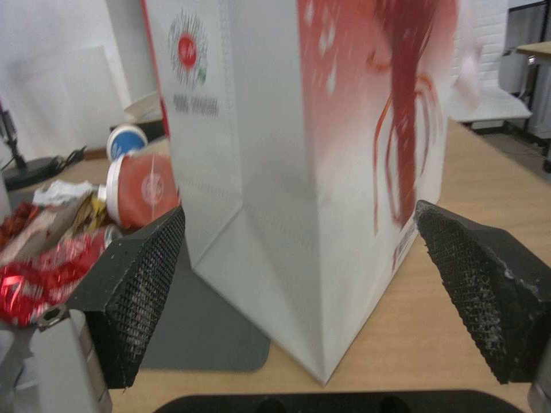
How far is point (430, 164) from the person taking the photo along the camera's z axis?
0.285 meters

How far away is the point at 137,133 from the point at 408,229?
0.597m

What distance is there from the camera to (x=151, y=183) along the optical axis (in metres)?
0.429

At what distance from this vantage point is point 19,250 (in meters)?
0.408

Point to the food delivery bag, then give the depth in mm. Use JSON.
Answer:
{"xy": [298, 166], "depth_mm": 157}

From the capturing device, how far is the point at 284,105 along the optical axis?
0.151m

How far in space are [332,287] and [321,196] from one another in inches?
1.97

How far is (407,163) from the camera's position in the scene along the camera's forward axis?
9.35 inches

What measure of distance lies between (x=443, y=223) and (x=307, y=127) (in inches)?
2.81

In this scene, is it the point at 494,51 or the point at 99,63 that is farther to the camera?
the point at 494,51

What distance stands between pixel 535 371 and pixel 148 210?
43.6cm

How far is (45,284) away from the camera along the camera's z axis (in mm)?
315

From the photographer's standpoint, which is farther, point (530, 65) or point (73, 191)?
point (530, 65)

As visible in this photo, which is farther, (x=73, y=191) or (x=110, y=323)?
(x=73, y=191)

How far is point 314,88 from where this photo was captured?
0.455 ft

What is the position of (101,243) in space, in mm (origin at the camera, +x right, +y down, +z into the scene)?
(-202, 31, 321)

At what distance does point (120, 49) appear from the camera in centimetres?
76.0

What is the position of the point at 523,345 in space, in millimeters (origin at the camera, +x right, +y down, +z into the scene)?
(67, 28, 74)
